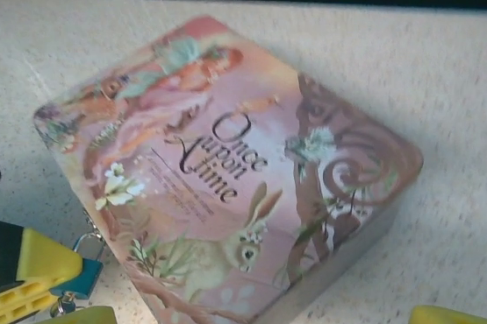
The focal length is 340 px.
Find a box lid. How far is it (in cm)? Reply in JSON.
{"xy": [223, 172], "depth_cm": 21.8}
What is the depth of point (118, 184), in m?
0.226
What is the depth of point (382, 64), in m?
0.371
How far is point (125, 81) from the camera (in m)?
0.281
